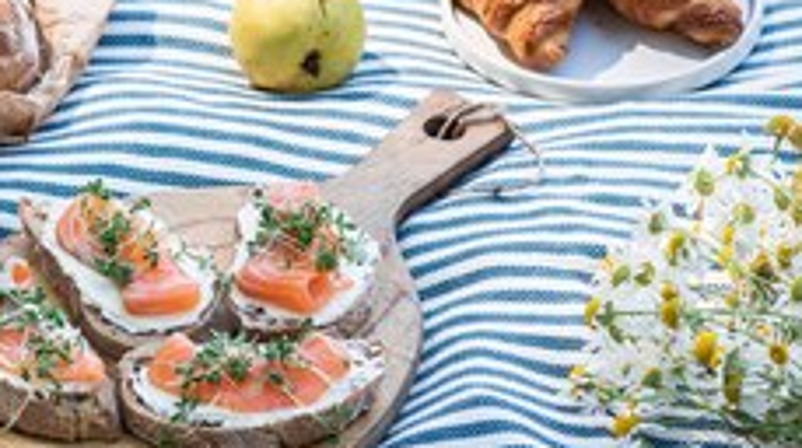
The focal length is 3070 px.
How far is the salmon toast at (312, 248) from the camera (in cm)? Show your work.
Edge pixels: (231, 258), (379, 258)
Actual size ≈ 15.3 cm
Size in pixels = 379 − 231 = 148 px
Depth = focal length × actual size ÷ size in pixels = 3070 × 15.3 ÷ 148 = 317.4 cm
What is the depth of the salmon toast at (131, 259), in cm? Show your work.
Edge pixels: (22, 201), (213, 319)
Actual size ≈ 23.0 cm
Size in pixels = √((213 − 22)² + (319 − 201)²) = 225 px
Depth = focal length × actual size ÷ size in pixels = 3070 × 23.0 ÷ 225 = 313.8 cm
